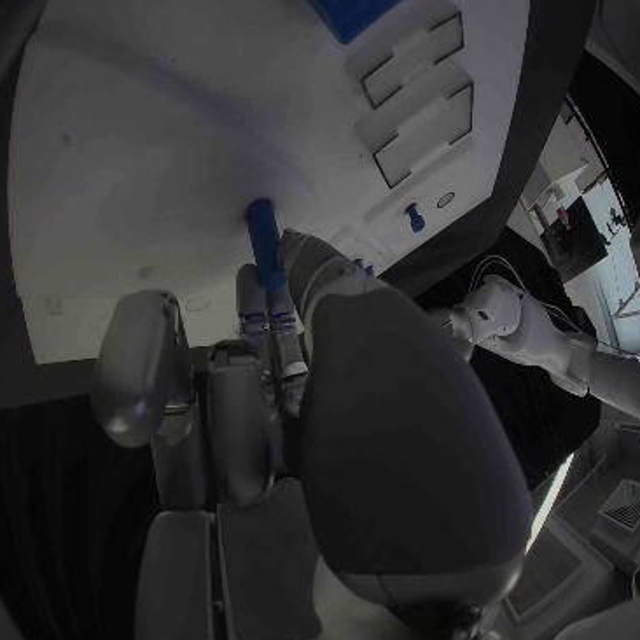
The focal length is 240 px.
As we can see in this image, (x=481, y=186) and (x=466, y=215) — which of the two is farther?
(x=466, y=215)

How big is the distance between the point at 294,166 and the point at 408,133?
0.07 m

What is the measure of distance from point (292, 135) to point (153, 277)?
10.1 centimetres

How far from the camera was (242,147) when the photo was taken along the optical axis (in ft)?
0.30

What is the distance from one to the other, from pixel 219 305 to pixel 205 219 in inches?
4.32

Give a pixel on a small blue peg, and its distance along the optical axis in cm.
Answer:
[264,242], 11.5 cm

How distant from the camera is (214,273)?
0.15 m

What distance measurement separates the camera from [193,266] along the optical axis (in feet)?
0.44

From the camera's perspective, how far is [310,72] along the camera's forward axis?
81 mm

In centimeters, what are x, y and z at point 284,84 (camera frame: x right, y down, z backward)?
(-1.6, -8.0, -8.2)

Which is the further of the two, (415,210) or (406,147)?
(415,210)

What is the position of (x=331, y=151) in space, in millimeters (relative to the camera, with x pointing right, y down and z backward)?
(6, -79, -125)

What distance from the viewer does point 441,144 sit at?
12.4 cm

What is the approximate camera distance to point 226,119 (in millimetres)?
82

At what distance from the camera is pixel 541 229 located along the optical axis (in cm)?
117.0

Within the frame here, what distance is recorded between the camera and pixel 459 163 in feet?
0.55

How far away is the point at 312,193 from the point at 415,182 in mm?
97

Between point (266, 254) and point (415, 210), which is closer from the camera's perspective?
point (266, 254)
